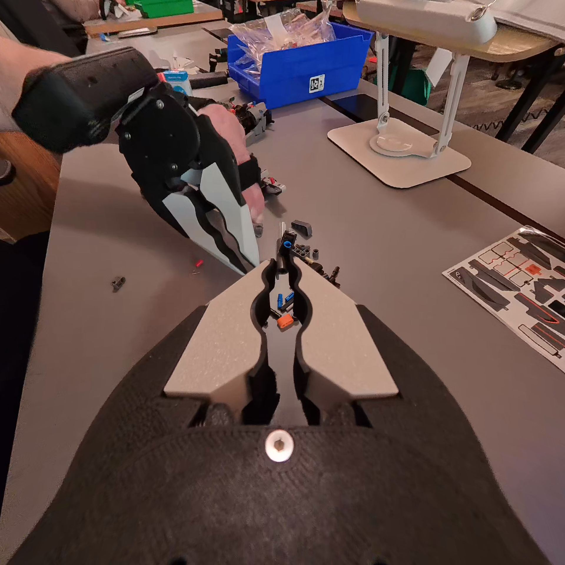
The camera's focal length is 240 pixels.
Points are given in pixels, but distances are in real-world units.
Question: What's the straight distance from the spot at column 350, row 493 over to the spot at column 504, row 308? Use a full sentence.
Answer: The segment joining the spot at column 350, row 493 and the spot at column 504, row 308 has a length of 291 mm.

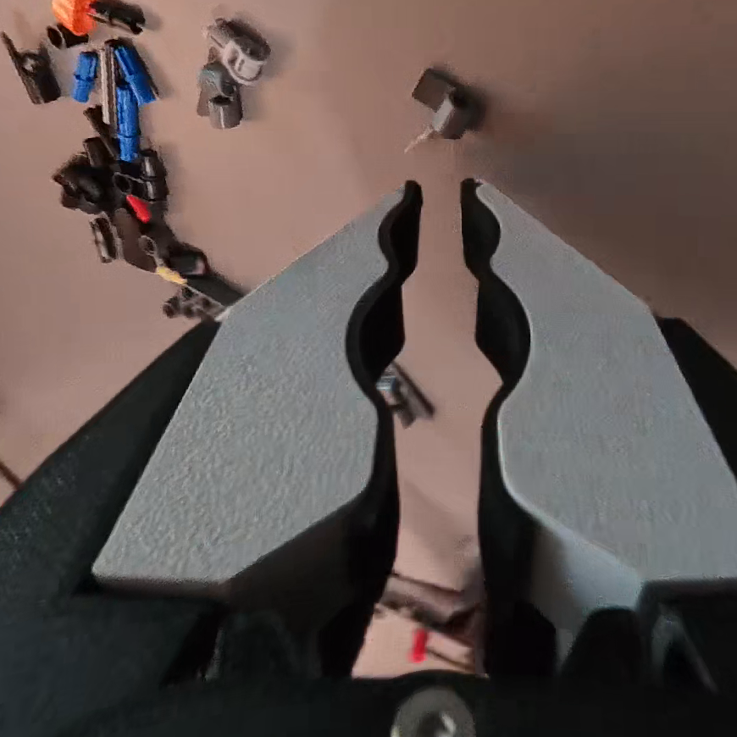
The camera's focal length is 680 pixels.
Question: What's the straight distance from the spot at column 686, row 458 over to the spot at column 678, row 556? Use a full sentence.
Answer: The segment joining the spot at column 686, row 458 and the spot at column 678, row 556 has a length of 12 mm.

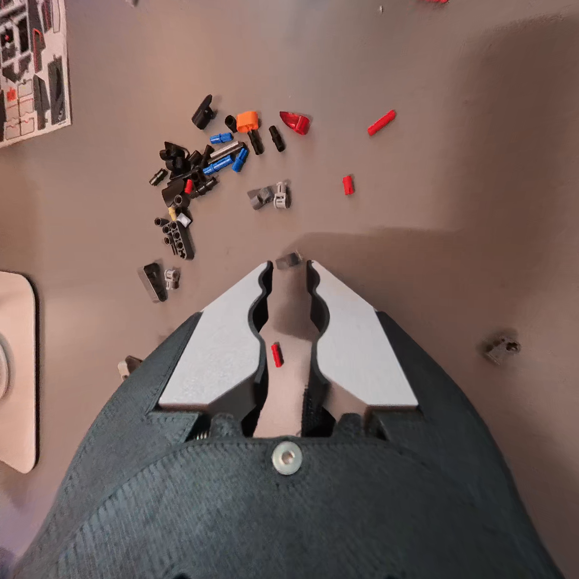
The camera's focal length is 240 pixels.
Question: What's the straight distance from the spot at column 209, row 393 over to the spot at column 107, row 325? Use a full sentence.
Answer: The segment joining the spot at column 209, row 393 and the spot at column 107, row 325 has a length of 217 mm.

